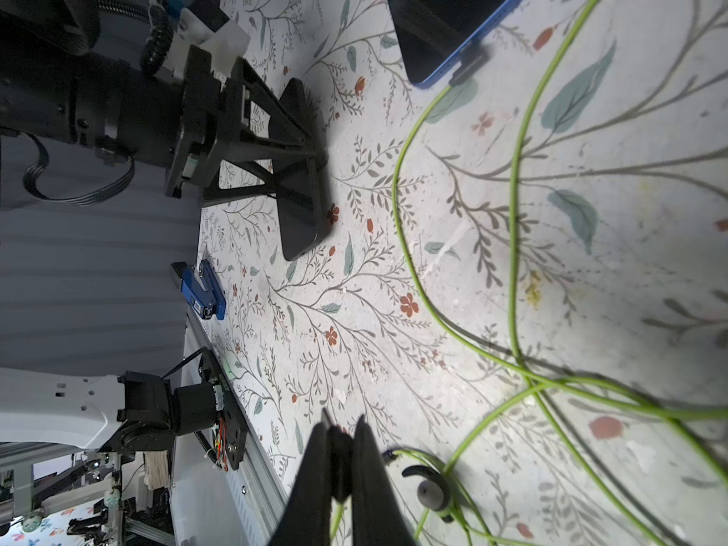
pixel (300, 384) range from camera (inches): 11.5
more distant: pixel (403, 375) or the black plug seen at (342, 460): pixel (403, 375)
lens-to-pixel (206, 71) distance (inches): 7.3
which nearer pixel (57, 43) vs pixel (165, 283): pixel (57, 43)
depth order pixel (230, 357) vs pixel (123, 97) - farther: pixel (230, 357)
